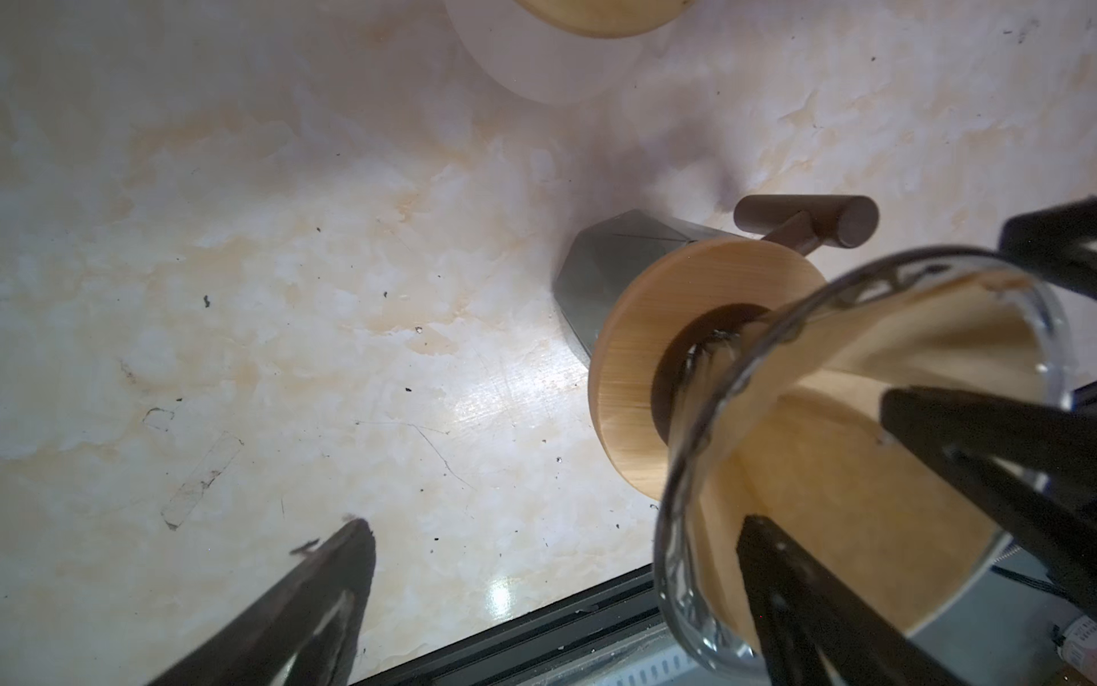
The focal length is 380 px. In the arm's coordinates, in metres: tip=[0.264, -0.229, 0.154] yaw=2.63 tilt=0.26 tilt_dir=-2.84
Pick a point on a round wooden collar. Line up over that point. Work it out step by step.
Round wooden collar: at (737, 275)
Where the gripper would land: (505, 346)
Offset right in the image ~ 0.072 m
Offset up in the image ~ 0.054 m
Image right, in the arm's axes = (cos(yaw), sin(yaw)) = (cos(2.63), sin(2.63)) = (-0.872, 0.490)
Image up, in the arm's axes = (-sin(yaw), cos(yaw)) = (-0.490, -0.872)
Move = offset right * image right + offset up * image up = 0.072 * (-0.872, 0.490) + 0.054 * (-0.490, -0.872) = (-0.089, -0.012) m
Target = tip + move = (0.264, -0.229) + (-0.089, -0.012) = (0.175, -0.241) m
Length of the move = sqrt((-0.089)**2 + (-0.012)**2) = 0.090 m
Lined up already (within 0.02 m)? 0.090 >= 0.02, so no
